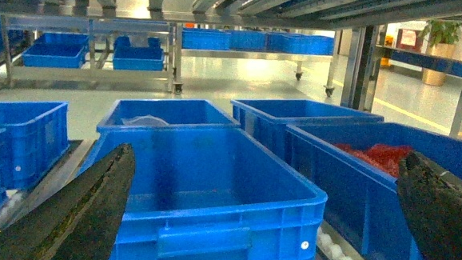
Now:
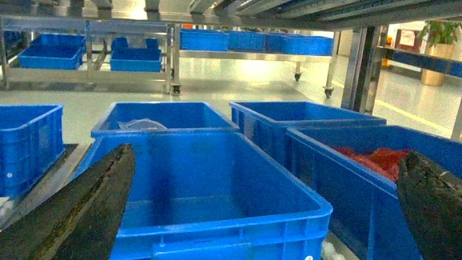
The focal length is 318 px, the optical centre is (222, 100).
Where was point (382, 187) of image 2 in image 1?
[379, 181]
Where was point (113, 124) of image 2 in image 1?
[117, 120]
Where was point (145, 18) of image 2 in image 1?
[148, 17]
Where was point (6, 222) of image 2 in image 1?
[14, 215]
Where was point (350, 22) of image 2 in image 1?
[349, 22]
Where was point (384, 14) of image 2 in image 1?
[382, 14]
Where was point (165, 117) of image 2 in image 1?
[167, 113]
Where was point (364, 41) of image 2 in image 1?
[363, 40]
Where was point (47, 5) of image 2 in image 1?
[53, 4]
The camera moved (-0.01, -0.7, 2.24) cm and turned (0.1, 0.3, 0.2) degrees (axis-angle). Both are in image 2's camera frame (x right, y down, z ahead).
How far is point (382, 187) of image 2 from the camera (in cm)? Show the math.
In image 1: (379, 181)
Lens distortion: small
Corrected for the turn = (379, 181) rotated by (-0.1, -0.3, -0.2) degrees = (377, 181)
Disparity in y = 181 - 187 = -6 px, too small to triangulate
Estimated depth ~ 48.0 cm
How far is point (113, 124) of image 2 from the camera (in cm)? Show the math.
In image 1: (117, 120)
Lens distortion: small
Corrected for the turn = (117, 120) rotated by (-0.1, -0.3, -0.2) degrees = (115, 121)
Disparity in y = 121 - 124 = -3 px, too small to triangulate
Estimated depth ~ 95.7 cm
